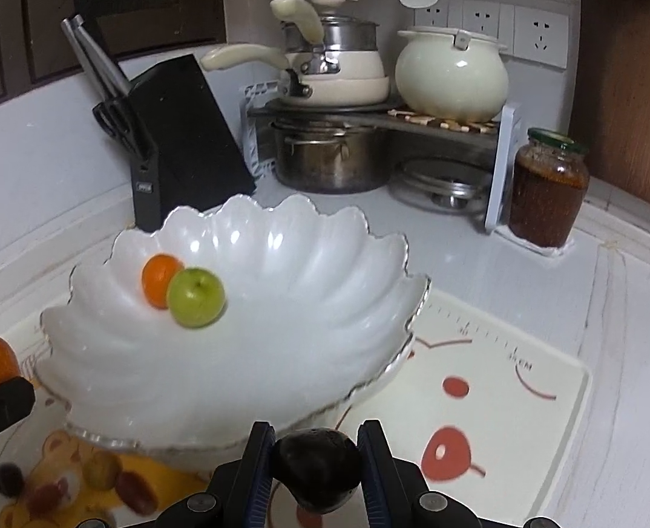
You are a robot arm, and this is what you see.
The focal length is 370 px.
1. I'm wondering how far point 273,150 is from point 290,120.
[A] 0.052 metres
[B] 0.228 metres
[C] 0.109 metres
[C]
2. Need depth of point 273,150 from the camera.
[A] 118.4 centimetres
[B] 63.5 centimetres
[B]
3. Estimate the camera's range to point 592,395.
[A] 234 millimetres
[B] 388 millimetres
[A]
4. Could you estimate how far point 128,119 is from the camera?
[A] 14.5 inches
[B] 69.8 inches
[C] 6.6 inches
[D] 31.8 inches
[A]
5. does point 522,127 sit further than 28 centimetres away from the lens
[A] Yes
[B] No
[A]
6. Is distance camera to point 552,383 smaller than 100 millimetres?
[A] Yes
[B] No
[B]
